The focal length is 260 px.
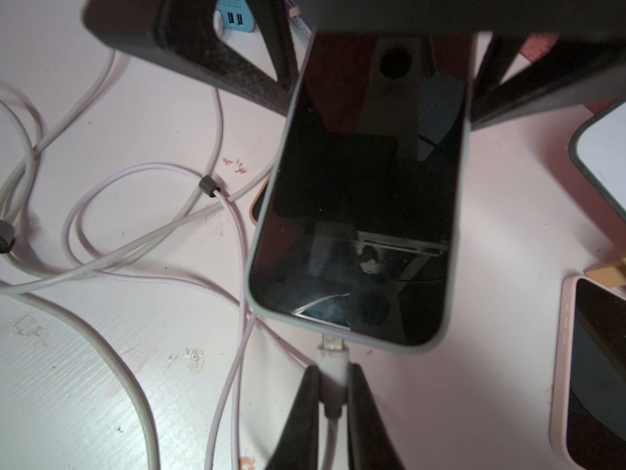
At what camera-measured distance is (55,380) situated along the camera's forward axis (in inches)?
7.30

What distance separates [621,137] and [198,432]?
0.394 m

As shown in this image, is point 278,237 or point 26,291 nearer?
point 278,237

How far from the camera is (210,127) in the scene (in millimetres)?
265

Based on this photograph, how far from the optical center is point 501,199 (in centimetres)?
27.1

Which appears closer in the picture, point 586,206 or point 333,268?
point 333,268

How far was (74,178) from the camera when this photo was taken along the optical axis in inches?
9.21

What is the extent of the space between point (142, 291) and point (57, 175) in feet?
0.403

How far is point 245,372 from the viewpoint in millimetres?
196

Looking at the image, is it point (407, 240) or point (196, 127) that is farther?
point (196, 127)

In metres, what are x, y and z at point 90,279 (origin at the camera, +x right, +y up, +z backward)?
(-0.165, -0.031, -0.208)

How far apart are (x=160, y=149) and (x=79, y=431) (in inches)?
7.98

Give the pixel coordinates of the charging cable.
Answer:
[236,367]

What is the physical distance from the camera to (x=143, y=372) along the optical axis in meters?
0.191

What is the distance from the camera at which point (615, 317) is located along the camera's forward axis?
227 millimetres

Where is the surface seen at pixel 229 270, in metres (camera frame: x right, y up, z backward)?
(-0.067, -0.026, -0.219)

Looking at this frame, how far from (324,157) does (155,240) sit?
6.99 inches

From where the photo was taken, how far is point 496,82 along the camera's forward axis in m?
0.085
